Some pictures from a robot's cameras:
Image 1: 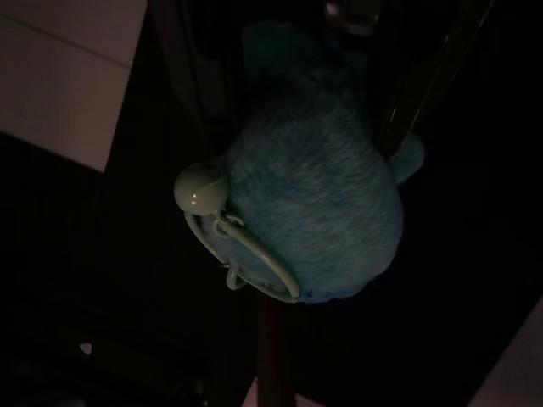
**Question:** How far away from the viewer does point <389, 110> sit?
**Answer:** 3.0 inches

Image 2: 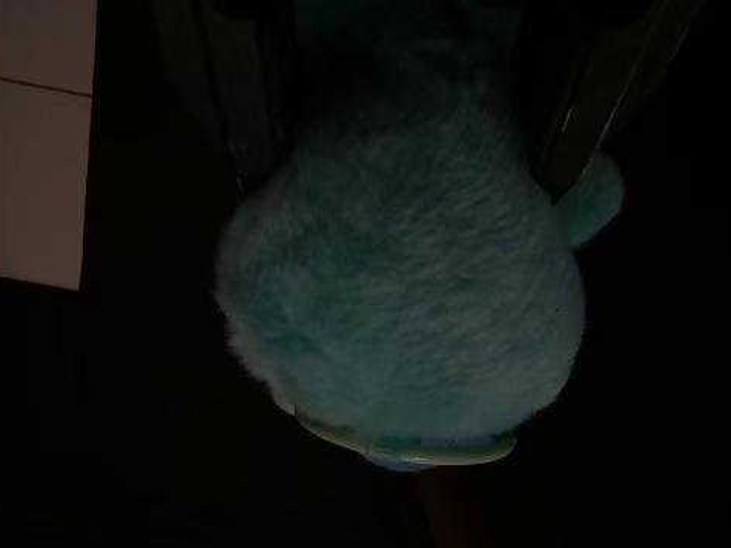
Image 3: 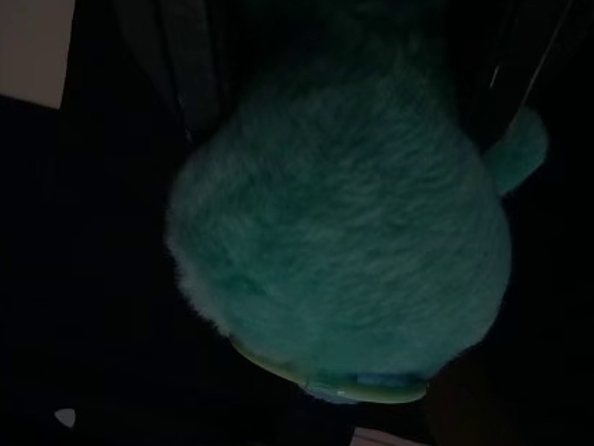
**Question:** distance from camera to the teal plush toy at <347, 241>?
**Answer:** 3.0 inches

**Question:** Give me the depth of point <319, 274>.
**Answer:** 3.1 inches

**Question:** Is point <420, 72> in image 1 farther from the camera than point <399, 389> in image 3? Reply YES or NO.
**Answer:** NO

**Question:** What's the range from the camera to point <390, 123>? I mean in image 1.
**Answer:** 3.1 inches

